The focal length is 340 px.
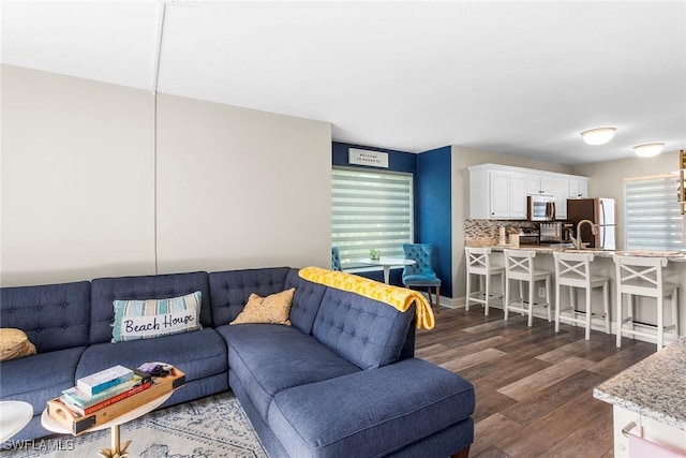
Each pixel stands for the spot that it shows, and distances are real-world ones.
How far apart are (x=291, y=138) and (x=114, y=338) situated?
2.49m

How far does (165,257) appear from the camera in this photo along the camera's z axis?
3137 millimetres

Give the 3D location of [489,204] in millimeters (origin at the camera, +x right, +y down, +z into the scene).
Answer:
(2218, -374, 5145)

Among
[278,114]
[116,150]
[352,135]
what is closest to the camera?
[116,150]

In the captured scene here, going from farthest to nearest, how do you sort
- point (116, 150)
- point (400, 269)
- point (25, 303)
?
point (400, 269), point (116, 150), point (25, 303)

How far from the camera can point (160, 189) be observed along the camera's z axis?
3.11 meters

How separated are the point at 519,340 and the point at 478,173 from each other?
102 inches

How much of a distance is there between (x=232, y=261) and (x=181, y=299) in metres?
0.81

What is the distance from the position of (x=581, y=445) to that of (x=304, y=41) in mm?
3032

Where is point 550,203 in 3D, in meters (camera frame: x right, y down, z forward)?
(3.68, -0.46, 6.02)

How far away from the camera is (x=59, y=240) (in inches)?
107

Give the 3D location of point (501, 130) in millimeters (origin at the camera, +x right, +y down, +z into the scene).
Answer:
(2064, -1287, 4430)

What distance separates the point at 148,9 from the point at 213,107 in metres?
1.41

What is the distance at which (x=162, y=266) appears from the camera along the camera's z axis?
3.13 meters

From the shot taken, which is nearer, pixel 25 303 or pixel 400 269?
pixel 25 303

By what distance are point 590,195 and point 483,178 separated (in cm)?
320

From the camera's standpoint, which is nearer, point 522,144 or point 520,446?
point 520,446

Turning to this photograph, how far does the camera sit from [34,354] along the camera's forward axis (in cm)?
221

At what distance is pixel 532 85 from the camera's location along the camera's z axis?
3.02 meters

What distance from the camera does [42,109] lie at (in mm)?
2691

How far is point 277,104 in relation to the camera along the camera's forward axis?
345 centimetres

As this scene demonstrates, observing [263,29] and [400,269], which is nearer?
[263,29]

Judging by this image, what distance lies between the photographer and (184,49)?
7.91 ft
